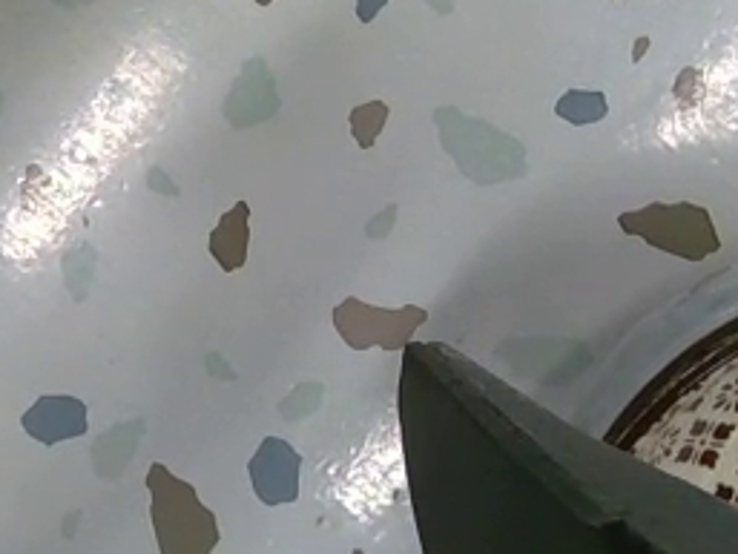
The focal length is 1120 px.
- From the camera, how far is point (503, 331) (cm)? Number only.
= 24.6
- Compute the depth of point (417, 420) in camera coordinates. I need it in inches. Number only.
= 5.6
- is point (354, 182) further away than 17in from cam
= no
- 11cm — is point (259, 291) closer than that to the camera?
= no
